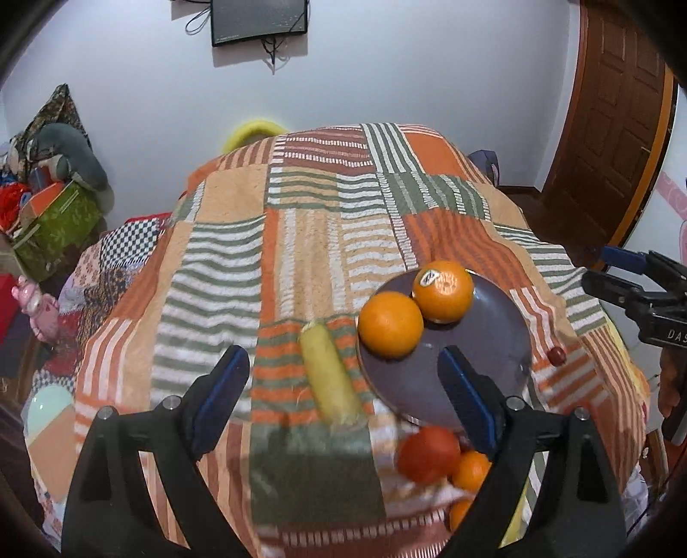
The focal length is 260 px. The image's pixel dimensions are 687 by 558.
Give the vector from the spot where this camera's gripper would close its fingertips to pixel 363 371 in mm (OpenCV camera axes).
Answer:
(17, 53, 103)

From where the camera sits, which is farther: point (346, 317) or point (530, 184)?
point (530, 184)

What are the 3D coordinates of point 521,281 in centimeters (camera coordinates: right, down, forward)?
(24.9, 0.7, 31.2)

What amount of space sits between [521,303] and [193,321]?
40.3cm

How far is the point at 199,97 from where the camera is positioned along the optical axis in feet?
2.75

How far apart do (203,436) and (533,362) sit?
310 mm

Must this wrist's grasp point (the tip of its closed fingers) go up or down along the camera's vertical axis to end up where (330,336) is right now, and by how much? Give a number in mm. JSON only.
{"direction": "down", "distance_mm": 22}

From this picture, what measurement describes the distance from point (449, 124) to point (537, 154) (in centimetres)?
95.6

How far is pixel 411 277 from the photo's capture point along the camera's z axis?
0.30 metres

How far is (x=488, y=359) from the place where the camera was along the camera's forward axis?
9.45 inches

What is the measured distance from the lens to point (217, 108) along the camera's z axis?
909 millimetres

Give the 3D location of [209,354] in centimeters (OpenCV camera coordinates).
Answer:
(-14.1, 8.1, 24.2)

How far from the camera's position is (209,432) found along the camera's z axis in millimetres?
64

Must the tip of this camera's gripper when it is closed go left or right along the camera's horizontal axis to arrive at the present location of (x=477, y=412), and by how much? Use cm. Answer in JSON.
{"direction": "right", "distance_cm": 4.3}

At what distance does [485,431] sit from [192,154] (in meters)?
1.39

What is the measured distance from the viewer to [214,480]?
0.15 m

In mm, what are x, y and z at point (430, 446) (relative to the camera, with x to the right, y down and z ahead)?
(63, 124, 157)

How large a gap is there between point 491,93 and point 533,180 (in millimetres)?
983

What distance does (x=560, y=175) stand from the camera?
1419 millimetres

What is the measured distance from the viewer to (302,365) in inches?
9.76

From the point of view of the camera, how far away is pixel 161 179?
1.04 meters

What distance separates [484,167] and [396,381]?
4.650ft

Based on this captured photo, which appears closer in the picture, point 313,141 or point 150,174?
point 313,141

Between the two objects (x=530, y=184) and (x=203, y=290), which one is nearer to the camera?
(x=203, y=290)

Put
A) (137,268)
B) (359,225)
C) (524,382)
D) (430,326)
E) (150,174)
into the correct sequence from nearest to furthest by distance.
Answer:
1. (524,382)
2. (430,326)
3. (359,225)
4. (137,268)
5. (150,174)

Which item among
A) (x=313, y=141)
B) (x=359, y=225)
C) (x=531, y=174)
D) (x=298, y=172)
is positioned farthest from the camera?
(x=531, y=174)

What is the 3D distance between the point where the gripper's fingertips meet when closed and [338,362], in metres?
0.10
